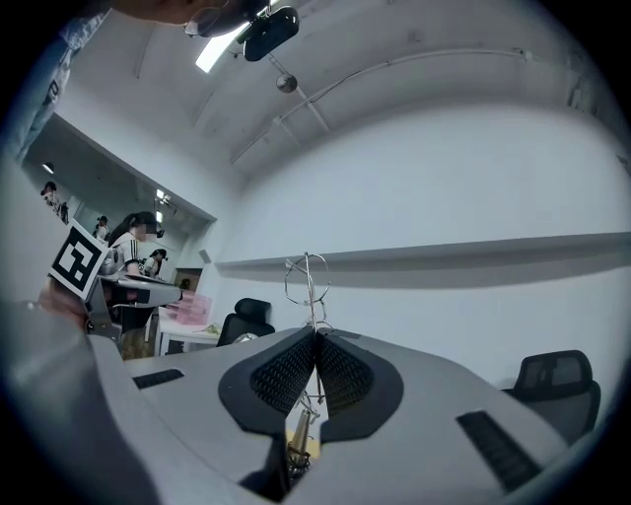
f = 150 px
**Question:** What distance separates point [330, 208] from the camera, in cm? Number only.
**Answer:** 93.3

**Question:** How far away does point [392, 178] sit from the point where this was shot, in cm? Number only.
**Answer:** 75.9

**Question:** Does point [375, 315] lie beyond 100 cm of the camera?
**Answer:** no

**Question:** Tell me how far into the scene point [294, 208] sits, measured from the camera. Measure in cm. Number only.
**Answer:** 116.2

